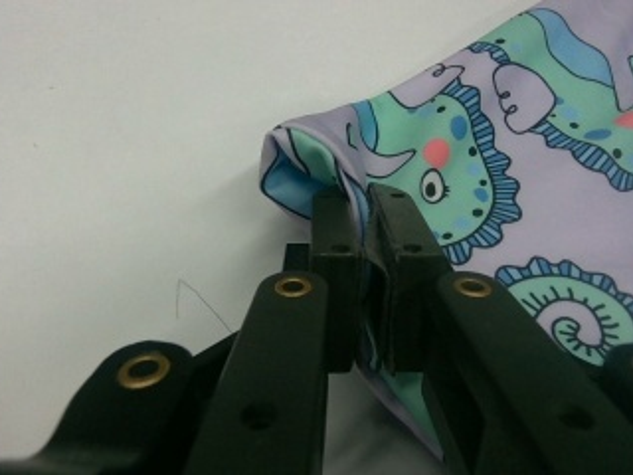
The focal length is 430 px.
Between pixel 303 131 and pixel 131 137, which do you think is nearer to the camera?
pixel 303 131

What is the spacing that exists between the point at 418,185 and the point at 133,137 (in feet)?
0.284

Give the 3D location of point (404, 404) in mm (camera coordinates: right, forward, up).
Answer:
(18, 88, -35)

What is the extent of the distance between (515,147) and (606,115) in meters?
0.038

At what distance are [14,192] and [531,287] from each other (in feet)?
0.463

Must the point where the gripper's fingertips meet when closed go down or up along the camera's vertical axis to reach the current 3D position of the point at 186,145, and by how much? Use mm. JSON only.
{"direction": "up", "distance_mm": 30}

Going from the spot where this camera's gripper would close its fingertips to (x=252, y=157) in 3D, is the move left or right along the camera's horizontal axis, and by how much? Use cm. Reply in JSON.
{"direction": "left", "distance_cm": 3.2}

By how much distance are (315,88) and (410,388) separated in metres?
0.102

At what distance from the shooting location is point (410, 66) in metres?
0.151

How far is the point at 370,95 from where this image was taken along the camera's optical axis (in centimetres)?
14.4

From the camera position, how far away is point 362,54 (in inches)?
6.03

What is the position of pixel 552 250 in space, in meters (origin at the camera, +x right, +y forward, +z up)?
(0.062, 0.110, -0.003)

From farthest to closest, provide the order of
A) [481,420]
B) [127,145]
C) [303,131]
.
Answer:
[127,145] > [303,131] > [481,420]

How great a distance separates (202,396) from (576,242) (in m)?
0.101

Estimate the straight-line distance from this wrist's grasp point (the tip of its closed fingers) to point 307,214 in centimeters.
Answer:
1.8

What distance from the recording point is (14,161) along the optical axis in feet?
0.416

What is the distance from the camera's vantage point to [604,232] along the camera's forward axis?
0.116 metres

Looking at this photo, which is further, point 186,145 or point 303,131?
point 186,145

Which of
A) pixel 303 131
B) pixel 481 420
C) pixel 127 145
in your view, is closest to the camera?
pixel 481 420

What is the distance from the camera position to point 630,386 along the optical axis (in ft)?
0.186

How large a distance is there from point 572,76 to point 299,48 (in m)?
0.093

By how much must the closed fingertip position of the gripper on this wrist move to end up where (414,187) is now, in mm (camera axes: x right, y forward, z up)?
(14, 5, 16)

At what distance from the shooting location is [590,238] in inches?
4.48

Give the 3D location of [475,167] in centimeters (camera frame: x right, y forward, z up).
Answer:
(4.6, 12.2, 2.0)

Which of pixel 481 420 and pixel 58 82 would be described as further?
pixel 58 82

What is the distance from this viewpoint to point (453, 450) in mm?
66

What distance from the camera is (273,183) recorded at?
0.105 metres
